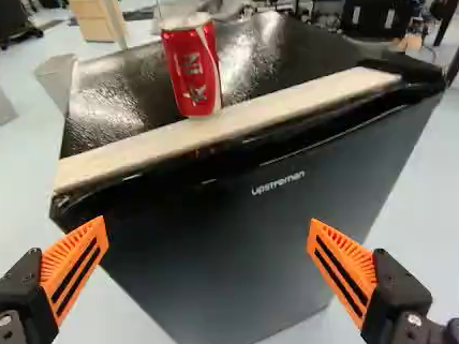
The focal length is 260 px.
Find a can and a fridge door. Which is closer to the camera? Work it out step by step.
Can: pixel (192, 66), depth ≈ 26.9 cm
Fridge door: pixel (232, 222), depth ≈ 33.4 cm
Comparison: 26.9 < 33.4
Answer: can
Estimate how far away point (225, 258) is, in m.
0.392
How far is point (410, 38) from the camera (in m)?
1.346
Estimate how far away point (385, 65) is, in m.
0.334
